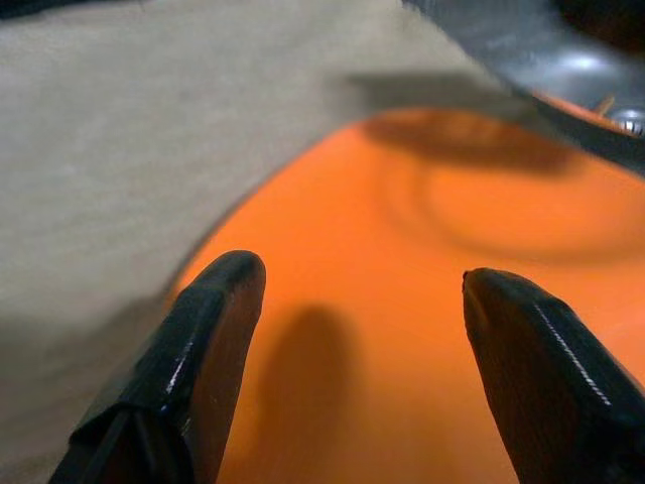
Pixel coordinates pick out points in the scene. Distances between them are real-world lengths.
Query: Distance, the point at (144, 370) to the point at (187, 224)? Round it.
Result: approx. 14 cm
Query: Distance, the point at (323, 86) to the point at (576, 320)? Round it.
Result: approx. 23 cm
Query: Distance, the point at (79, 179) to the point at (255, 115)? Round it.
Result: approx. 10 cm
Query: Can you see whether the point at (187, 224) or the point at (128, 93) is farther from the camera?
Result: the point at (128, 93)
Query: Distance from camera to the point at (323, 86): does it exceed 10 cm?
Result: yes
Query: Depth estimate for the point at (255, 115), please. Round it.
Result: approx. 25 cm
